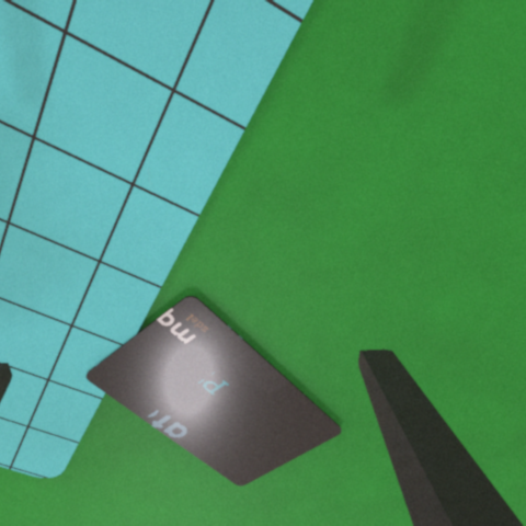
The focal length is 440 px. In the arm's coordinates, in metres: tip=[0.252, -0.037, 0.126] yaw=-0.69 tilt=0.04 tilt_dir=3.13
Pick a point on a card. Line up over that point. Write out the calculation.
Card: pixel (213, 393)
Going straight down, the gripper lands at: (198, 265)
Gap right in the image ≈ 0.002 m
Gap up in the image ≈ -0.053 m
Image right, in the arm's axes = (cos(yaw), sin(yaw)) = (cos(-0.69), sin(-0.69)) = (0.771, -0.637)
Image up, in the arm's axes = (-sin(yaw), cos(yaw)) = (0.637, 0.771)
Move = gap right × image right + gap up × image up = 0.002 × (0.771, -0.637) + (-0.053) × (0.637, 0.771) = (-0.032, -0.042) m
Target = tip + move = (0.252, -0.037) + (-0.032, -0.042) = (0.220, -0.079) m
Distance to move = √((-0.032)² + (-0.042)²) = 0.053 m
Already lined up (within 0.02 m)? 0.053 ≥ 0.02, so no
